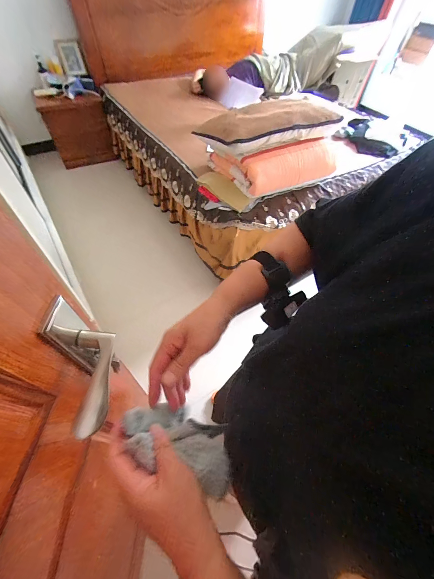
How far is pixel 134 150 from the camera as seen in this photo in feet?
5.891

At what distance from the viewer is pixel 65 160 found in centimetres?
212.2

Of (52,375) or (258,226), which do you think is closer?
(52,375)

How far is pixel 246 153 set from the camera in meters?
1.131

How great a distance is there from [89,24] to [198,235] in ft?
5.882

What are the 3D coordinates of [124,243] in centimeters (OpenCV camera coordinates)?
(-61.8, -31.1, 167.2)

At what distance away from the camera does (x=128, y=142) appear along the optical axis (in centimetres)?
182.2

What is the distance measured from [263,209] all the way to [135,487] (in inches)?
48.02

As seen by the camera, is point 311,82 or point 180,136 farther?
point 311,82

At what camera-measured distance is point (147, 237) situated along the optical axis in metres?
1.735

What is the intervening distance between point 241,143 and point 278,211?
376 mm

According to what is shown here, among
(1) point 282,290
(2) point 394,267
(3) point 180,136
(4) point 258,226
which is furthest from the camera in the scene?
(3) point 180,136

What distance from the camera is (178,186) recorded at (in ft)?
4.779

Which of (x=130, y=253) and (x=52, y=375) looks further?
(x=130, y=253)

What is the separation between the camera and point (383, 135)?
187.5 centimetres

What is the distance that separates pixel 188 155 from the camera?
1.467 m

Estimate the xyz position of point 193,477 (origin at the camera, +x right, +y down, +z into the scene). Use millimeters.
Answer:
(-24, 191, 256)

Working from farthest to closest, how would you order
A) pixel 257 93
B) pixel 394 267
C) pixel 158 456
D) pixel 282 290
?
1. pixel 257 93
2. pixel 282 290
3. pixel 394 267
4. pixel 158 456

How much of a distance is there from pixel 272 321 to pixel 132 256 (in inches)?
59.44

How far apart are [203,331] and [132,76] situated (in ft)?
8.906

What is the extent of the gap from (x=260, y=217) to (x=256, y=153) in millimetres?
288

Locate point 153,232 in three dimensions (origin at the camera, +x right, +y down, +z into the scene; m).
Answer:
(-0.445, -0.402, 1.747)

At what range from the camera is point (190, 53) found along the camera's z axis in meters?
2.004
